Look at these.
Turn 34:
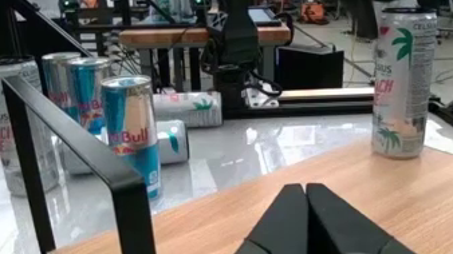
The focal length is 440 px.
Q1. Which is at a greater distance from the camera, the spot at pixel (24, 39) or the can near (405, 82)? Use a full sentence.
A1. When the spot at pixel (24, 39) and the can near (405, 82) are compared by camera distance, the farther is the spot at pixel (24, 39).

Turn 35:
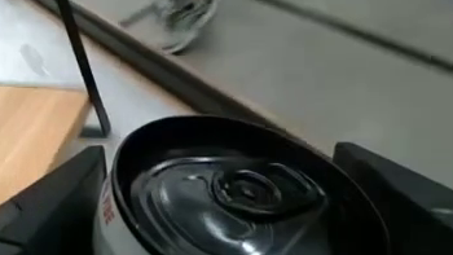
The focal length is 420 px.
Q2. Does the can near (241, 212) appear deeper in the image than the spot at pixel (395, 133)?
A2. No

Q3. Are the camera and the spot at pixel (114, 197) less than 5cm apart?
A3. No

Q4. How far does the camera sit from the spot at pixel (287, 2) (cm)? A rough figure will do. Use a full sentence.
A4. Seen from the camera, the spot at pixel (287, 2) lies at a depth of 198cm.

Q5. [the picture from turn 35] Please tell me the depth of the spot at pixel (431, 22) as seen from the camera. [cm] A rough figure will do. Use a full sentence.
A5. The spot at pixel (431, 22) has a depth from the camera of 181cm.

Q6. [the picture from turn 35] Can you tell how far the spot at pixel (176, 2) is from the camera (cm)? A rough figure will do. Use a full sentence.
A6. The camera is separated from the spot at pixel (176, 2) by 167cm.

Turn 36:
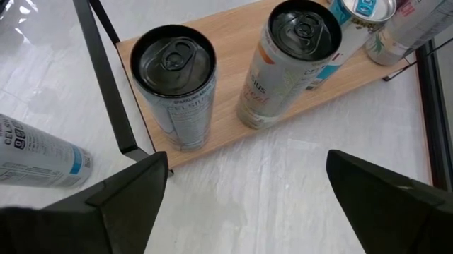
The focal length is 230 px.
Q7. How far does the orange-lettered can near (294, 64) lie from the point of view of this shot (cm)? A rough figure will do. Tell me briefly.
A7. The orange-lettered can near (294, 64) is at a depth of 16cm.

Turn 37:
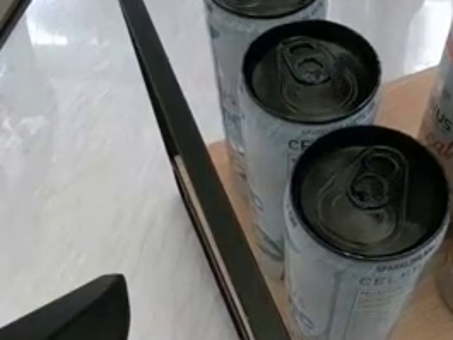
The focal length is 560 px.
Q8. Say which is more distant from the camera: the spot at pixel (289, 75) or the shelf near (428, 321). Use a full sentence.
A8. Depth comparison of the spot at pixel (289, 75) and the shelf near (428, 321): the farther is the shelf near (428, 321).

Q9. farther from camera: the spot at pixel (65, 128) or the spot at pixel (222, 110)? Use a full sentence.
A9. Given the spot at pixel (65, 128) and the spot at pixel (222, 110), the farther one from the lens is the spot at pixel (65, 128).

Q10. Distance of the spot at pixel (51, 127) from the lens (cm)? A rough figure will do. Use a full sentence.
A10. The z-distance from the camera to the spot at pixel (51, 127) is 49cm.

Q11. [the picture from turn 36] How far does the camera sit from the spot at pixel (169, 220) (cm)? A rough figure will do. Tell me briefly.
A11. The spot at pixel (169, 220) is at a depth of 30cm.

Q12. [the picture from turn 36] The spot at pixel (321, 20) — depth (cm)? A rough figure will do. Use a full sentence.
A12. The z-distance from the camera to the spot at pixel (321, 20) is 17cm.

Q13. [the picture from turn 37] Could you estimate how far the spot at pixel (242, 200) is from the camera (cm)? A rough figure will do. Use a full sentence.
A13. The estimated depth of the spot at pixel (242, 200) from the camera is 37cm.

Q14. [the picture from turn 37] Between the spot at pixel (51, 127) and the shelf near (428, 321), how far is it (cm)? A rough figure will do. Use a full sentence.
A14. A string stretched from the shelf near (428, 321) to the spot at pixel (51, 127) would measure 34cm.

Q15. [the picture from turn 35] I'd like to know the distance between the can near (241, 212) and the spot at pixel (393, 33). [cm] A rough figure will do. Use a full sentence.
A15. The distance of the can near (241, 212) from the spot at pixel (393, 33) is about 186cm.

